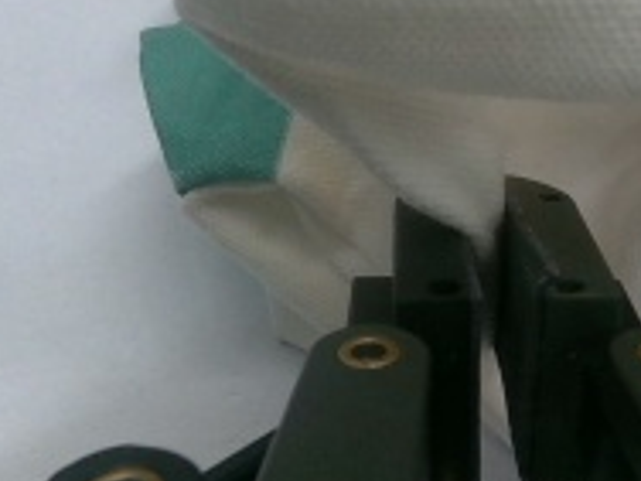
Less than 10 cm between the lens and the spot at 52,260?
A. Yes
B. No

B.

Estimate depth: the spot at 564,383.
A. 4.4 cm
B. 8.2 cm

B.

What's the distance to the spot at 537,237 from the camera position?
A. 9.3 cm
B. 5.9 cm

A.

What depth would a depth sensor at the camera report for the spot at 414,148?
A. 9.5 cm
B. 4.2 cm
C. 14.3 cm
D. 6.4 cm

A.

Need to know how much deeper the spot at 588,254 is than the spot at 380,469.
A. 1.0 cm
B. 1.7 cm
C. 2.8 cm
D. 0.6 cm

C.

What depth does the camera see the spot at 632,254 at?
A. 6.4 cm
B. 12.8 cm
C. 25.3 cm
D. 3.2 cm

B.

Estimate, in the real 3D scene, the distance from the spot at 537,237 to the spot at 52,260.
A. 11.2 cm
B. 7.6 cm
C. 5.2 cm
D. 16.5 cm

A.

